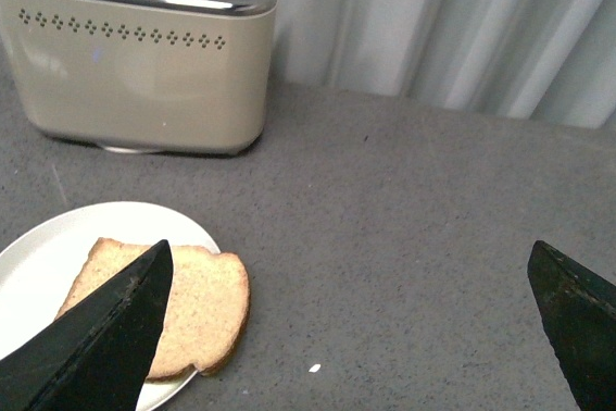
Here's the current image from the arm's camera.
Question: Is the right half of the image free of the bread at (205,319)? Format: JSON
Answer: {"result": "yes"}

Question: If the bread at (205,319) swapped spots with whatever lies at the centre of the frame, would the bread at (205,319) head right or left? Format: JSON
Answer: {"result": "right"}

Question: To push the plate at (17,296) aside, should the gripper travel along the right or left part of the frame? Format: JSON
Answer: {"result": "left"}

